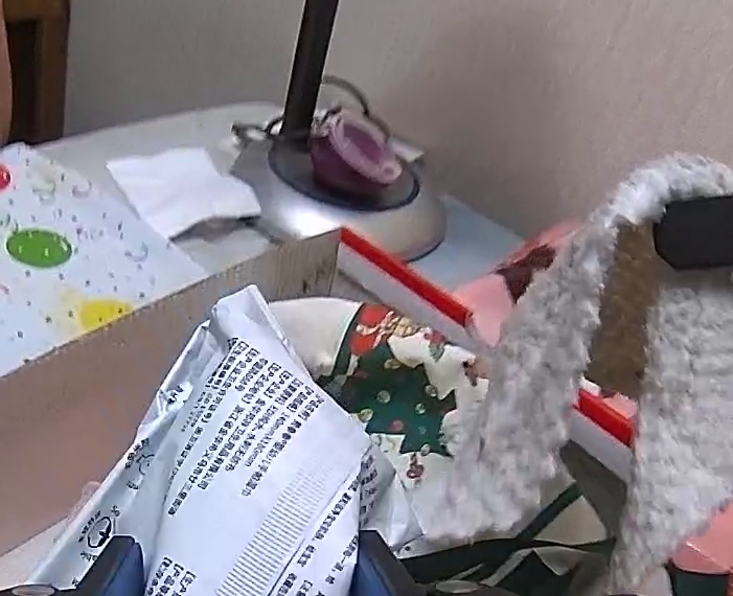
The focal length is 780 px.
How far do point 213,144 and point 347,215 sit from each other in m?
0.17

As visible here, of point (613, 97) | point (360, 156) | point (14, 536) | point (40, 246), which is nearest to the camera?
point (14, 536)

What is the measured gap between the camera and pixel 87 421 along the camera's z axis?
0.33m

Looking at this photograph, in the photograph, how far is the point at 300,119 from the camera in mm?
628

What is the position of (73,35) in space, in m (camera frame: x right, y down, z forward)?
(-0.410, -0.390, 1.037)

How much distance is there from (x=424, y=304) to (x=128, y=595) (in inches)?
11.48

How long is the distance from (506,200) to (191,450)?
0.63 m

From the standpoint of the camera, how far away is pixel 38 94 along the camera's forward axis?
3.484ft

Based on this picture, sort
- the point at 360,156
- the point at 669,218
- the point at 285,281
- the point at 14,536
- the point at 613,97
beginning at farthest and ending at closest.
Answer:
the point at 613,97 → the point at 360,156 → the point at 285,281 → the point at 14,536 → the point at 669,218

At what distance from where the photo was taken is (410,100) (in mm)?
767

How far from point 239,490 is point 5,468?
206 millimetres

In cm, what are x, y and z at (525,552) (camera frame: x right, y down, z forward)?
(6.6, 10.1, 30.1)

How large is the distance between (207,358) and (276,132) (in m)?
0.51

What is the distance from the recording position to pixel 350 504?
14.0 centimetres

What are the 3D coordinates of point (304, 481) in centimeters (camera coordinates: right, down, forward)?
(-1.1, 3.3, 14.1)

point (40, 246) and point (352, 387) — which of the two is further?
point (40, 246)

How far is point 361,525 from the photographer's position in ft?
0.50

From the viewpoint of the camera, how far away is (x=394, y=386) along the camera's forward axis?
357mm

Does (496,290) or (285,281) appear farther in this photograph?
(496,290)

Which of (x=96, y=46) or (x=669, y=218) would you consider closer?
(x=669, y=218)

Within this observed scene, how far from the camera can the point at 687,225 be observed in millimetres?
185

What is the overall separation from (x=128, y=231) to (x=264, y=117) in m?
0.24

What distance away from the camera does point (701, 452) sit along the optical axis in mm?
195
